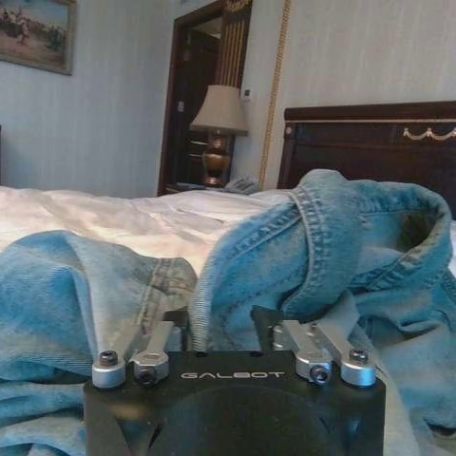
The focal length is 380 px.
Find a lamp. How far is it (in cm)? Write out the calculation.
Pixel: (218, 118)
Edges: (203, 162), (237, 88)
Apparent size = sqrt((237 - 203)^2 + (162 - 88)^2) = 81 px
Real size ≈ 56.9 cm
Distance from the camera = focal length * real size / apparent size = 380 * 56.9 / 81 = 266.9 cm
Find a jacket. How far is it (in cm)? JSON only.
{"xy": [313, 257], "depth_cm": 25.0}
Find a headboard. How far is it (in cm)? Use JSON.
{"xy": [389, 142], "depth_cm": 190.7}
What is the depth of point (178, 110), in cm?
379.3
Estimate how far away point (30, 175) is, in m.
3.298
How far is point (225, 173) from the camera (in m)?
2.858
